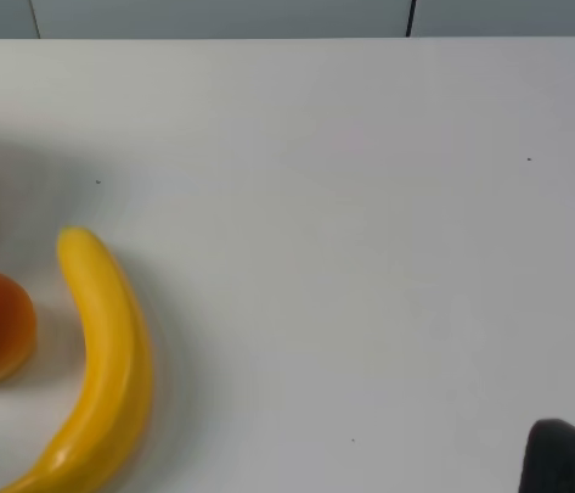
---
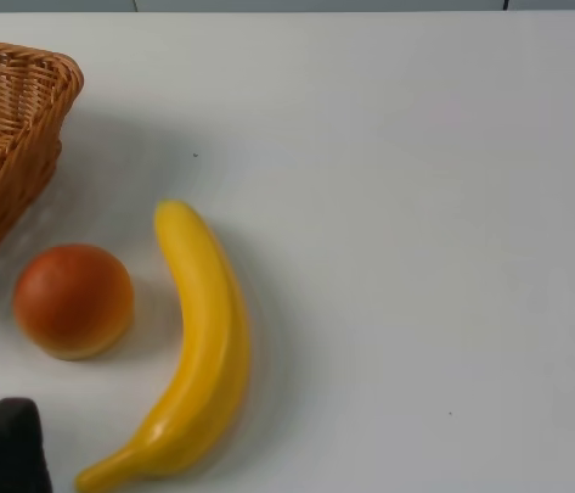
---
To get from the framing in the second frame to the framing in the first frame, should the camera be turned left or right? right
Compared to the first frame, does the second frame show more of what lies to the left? yes
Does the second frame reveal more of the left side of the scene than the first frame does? yes
